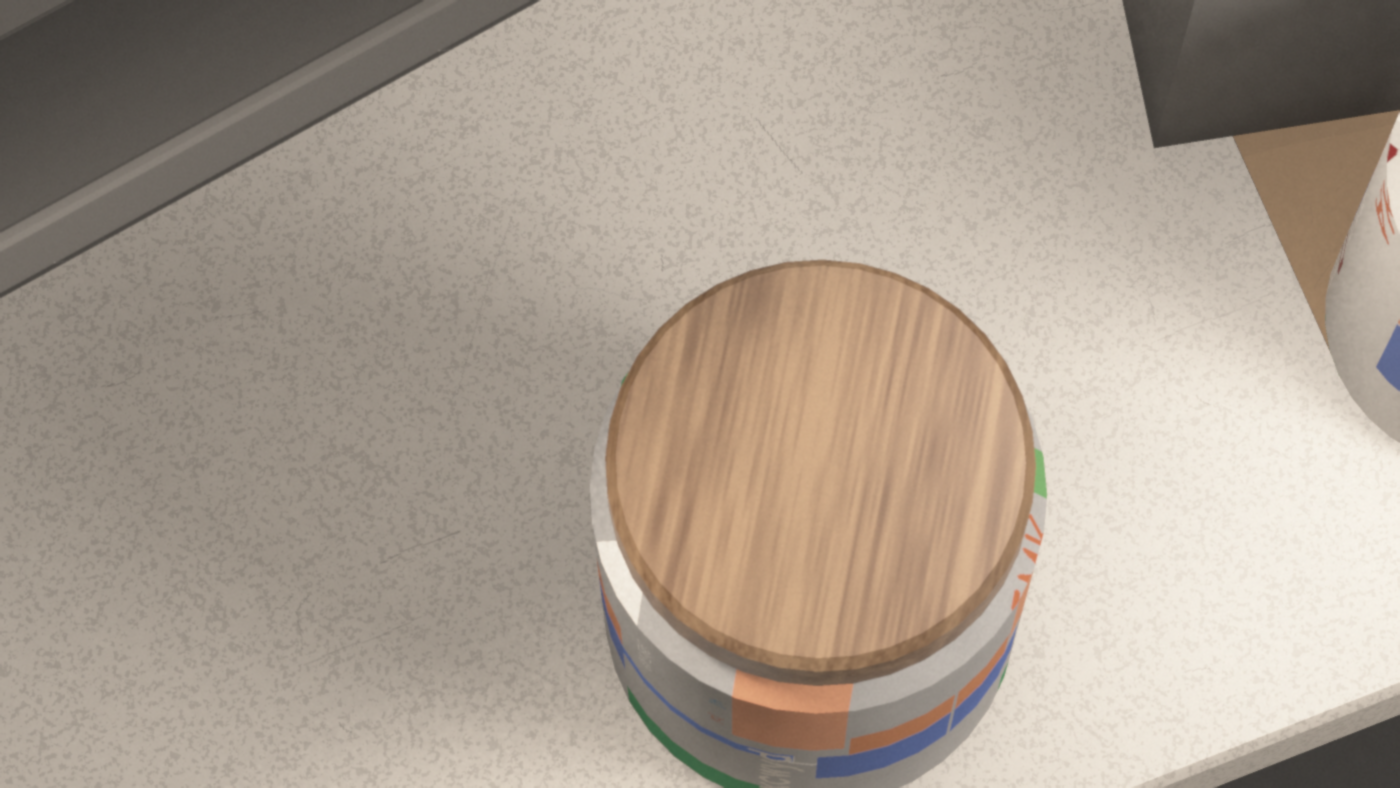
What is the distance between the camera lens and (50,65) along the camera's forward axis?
0.768 m

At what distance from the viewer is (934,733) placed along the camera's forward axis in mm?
758

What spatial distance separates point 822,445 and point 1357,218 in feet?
0.468

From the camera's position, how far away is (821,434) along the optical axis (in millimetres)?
707

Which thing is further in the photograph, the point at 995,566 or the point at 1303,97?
the point at 1303,97

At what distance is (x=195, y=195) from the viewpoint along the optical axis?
33.04 inches

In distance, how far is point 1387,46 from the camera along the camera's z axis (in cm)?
80.5

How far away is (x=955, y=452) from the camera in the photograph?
0.706 meters

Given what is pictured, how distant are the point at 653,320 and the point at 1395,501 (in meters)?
0.162

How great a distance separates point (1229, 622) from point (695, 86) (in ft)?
0.540

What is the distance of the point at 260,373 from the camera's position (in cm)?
82.7

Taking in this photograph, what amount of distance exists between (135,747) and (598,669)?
0.097m

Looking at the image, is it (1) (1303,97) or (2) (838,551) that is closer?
(2) (838,551)

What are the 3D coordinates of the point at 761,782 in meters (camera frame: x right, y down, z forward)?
(0.012, 0.078, 0.774)

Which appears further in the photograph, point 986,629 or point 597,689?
point 597,689

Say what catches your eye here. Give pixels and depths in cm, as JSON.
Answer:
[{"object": "jar", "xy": [815, 527], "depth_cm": 70.2}]

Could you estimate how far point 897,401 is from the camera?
709mm

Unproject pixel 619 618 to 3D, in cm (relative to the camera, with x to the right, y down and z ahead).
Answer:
(-1.5, 4.3, 73.4)
